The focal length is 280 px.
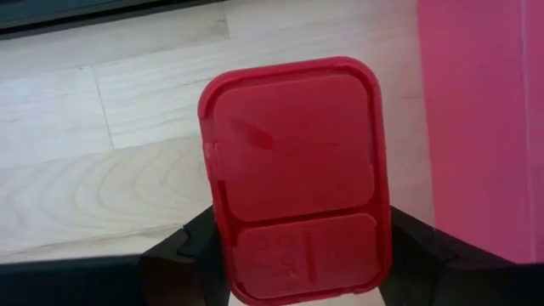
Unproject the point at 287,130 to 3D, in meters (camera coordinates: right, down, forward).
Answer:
(0.003, -0.006, 0.069)

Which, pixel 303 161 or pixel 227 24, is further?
pixel 227 24

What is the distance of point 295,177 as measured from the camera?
0.071 metres

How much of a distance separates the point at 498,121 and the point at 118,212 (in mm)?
214

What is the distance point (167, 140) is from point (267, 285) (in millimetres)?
102

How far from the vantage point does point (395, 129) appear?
0.147m

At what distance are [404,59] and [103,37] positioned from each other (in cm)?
15.5

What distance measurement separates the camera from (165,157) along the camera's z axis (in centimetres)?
14.9

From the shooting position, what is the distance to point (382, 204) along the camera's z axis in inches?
2.87

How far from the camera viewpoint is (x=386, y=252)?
0.075 metres

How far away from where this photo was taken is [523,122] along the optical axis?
0.145 meters

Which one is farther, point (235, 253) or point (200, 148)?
point (200, 148)

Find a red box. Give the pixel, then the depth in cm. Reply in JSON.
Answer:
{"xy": [292, 178], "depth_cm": 7.1}

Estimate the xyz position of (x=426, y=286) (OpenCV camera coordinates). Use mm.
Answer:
(37, 32, 66)

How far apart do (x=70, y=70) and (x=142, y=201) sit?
78 mm

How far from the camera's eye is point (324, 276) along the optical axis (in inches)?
2.95

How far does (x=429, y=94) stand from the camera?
0.144 m

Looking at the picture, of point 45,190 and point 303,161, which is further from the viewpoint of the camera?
point 45,190
